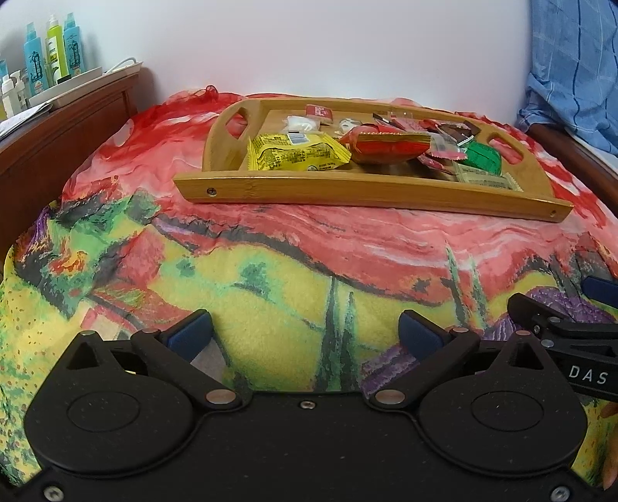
Estimate the real-world distance between pixel (326, 72) and pixel (134, 121). I need it in cm. Round it.
Answer: 42 cm
How far is pixel (493, 43) from where the picture was taken, in cm? Round it.
Answer: 46 cm
In this image, which is closer: pixel (480, 265) or pixel (328, 395)?
Answer: pixel (328, 395)
Find the depth of pixel (326, 72). I need it in cm. Round it.
Answer: 56 cm
Between pixel (528, 246) and pixel (134, 121), which is further from where the shot was taken?
Answer: pixel (134, 121)
How far apart, point to point, are pixel (291, 124) and pixel (528, 246), in cm? Round it.
Answer: 26 cm
Tell me how far into the scene pixel (291, 124) sits, measured from the camera. I need it in cm. Round it.
Answer: 29 cm
